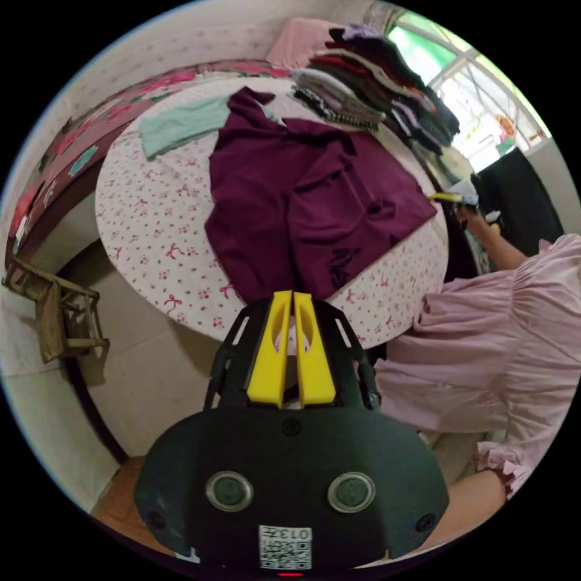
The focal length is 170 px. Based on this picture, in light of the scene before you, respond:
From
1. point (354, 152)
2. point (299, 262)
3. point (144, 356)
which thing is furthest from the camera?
point (144, 356)

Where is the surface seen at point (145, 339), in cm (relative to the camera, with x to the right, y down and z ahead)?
(-84.7, 26.0, 73.9)

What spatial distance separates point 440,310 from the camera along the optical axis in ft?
0.97

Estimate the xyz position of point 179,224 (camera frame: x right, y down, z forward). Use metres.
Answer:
(-0.180, -0.111, 0.223)

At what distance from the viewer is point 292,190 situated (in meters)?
0.27

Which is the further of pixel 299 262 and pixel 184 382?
pixel 184 382

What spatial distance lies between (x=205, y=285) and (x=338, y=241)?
220 millimetres

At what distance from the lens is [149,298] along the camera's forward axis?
7.64 inches

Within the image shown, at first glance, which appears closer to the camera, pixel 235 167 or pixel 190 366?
pixel 235 167

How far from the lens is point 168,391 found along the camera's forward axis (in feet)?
2.40

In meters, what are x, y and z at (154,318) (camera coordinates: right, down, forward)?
(-0.787, 0.140, 0.775)

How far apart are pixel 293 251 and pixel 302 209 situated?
0.269 ft

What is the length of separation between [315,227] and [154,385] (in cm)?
115.5

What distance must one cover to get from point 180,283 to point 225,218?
0.373 feet

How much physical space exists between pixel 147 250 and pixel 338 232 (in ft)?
1.03

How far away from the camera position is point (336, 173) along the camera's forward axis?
31.8 cm

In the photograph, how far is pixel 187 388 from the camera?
77.7cm

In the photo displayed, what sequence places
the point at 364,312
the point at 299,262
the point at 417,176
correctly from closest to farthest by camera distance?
the point at 299,262 < the point at 364,312 < the point at 417,176

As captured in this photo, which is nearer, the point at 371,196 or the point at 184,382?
the point at 371,196

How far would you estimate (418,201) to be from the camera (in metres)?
0.41

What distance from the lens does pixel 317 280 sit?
248 millimetres

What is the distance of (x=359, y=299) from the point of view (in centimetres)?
29.2

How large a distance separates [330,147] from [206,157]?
27.4 centimetres
